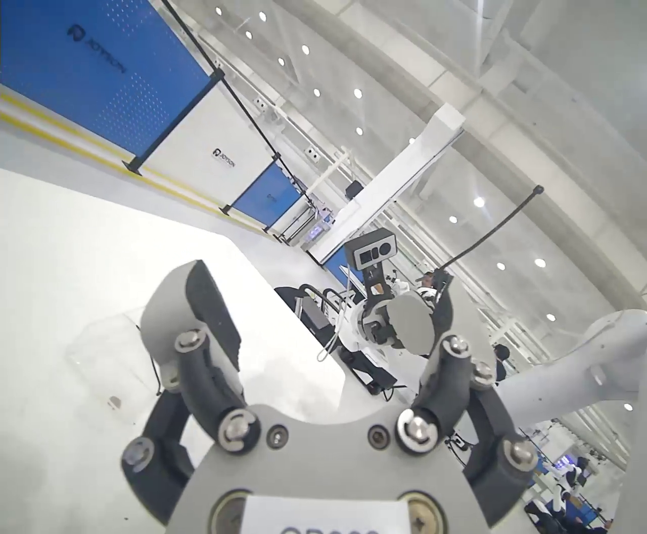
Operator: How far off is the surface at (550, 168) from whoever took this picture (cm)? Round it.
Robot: 335 cm.
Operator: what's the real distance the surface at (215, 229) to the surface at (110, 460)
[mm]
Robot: 2748 mm.
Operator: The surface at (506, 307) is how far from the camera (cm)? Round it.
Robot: 556 cm.
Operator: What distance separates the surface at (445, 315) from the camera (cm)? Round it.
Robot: 10 cm.
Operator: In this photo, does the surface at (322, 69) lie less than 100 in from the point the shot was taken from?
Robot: No.
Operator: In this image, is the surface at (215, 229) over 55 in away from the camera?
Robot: Yes.
